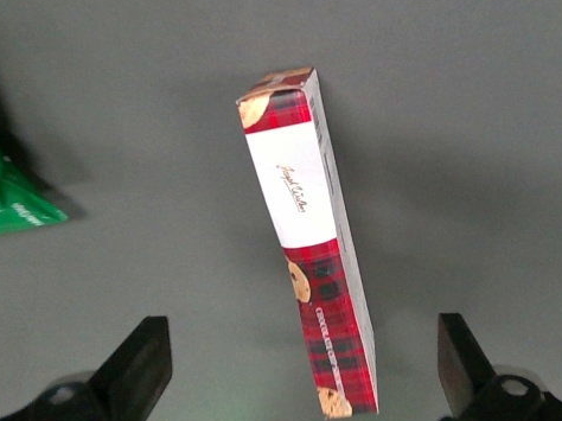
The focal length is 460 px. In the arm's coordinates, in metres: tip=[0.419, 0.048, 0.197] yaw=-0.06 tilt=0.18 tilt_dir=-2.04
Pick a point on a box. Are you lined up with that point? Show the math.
Box: at (307, 234)
Going straight down, the gripper lands at: (325, 197)
Offset right in the image: about -0.012 m
Offset up in the image: about -0.025 m
Image right, in the arm's axes = (cos(yaw), sin(yaw)) = (cos(-0.06), sin(-0.06)) = (0.998, -0.060)
Image up, in the arm's axes = (-sin(yaw), cos(yaw)) = (0.060, 0.998)
Move = offset right * image right + offset up * image up = -0.012 * (0.998, -0.060) + (-0.025) * (0.060, 0.998) = (-0.013, -0.024) m
Target = tip + move = (0.419, 0.048) + (-0.013, -0.024) = (0.406, 0.024) m
Length of the move = sqrt((-0.013)^2 + (-0.024)^2) = 0.027 m
Lined up (within 0.02 m)? 0.027 >= 0.02, so no
